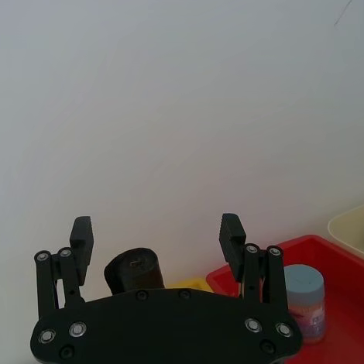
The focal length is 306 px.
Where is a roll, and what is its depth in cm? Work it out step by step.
Position in the image: (134, 270)
Edges: (104, 274), (159, 266)
Apparent span = sqrt((159 - 104)^2 + (274 - 266)^2) = 56 px
Real span ≈ 5.7 cm
Distance from the camera = focal length * real span / apparent span = 306 * 5.7 / 56 = 31.1 cm
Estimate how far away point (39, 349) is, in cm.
9.8
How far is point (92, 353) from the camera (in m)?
0.095
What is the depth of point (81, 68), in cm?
33.2
